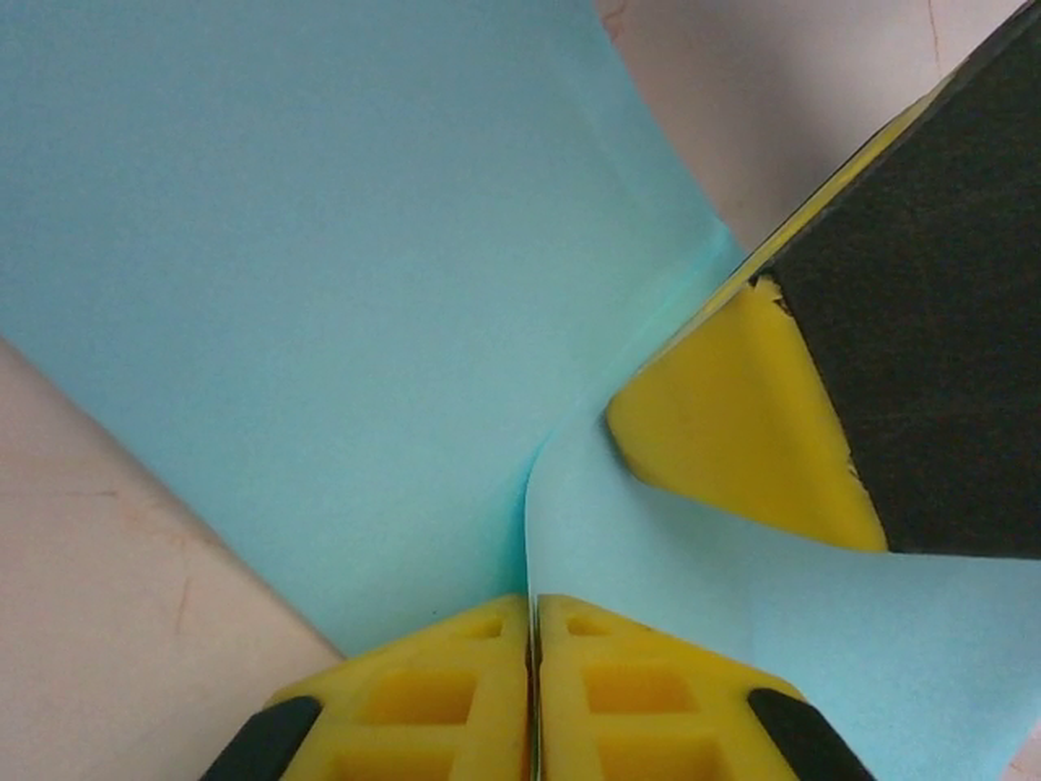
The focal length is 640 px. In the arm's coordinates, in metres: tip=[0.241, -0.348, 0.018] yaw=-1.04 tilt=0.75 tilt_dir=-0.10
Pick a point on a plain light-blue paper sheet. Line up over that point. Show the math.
Plain light-blue paper sheet: at (334, 248)
Where the gripper would land: (523, 624)
Offset right in the picture: about -0.029 m
Offset up in the picture: about 0.053 m
Picture right, in the arm's axes = (cos(yaw), sin(yaw)) = (cos(-1.04), sin(-1.04)) = (0.506, -0.862)
Picture up, in the arm's axes = (-sin(yaw), cos(yaw)) = (0.862, 0.506)
Move = offset right * picture right + offset up * picture up = -0.029 * (0.506, -0.862) + 0.053 * (0.862, 0.506) = (0.031, 0.052) m
New position = tip + move = (0.241, -0.348) + (0.031, 0.052) = (0.272, -0.296) m
Distance to move = sqrt(0.031^2 + 0.052^2) = 0.061 m
Already lined up (within 0.02 m)? 0.061 >= 0.02, so no
